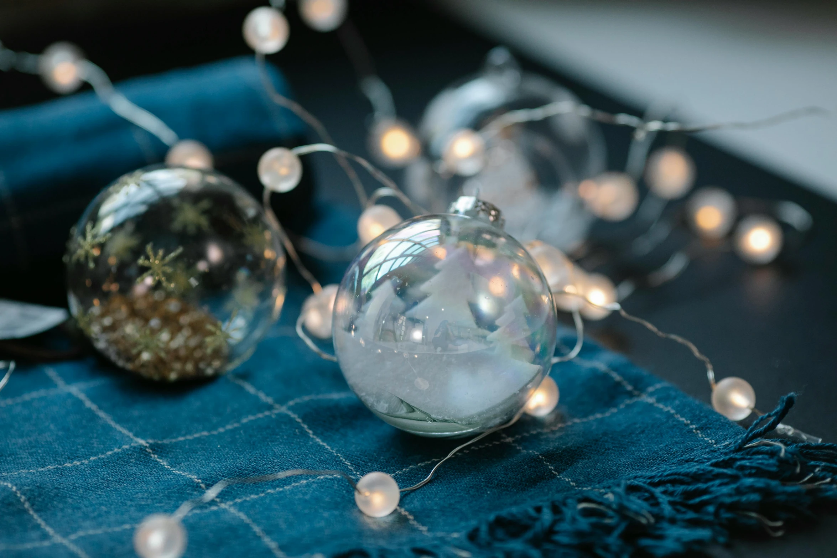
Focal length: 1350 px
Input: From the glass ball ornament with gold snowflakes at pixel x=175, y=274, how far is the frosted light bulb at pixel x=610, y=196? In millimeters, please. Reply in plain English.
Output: Close to 226 mm.
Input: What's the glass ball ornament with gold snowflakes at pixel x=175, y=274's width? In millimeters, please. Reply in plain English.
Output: I'd say 78 mm.
